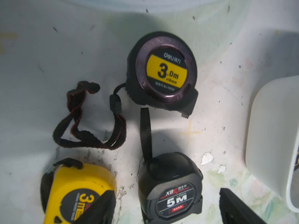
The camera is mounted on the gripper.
Fingertips to the yellow label seen at (162, 71): how far, in mm? Digits only.
86
Fingertips to the box seen at (282, 135): how far, in mm? Digits only.
133
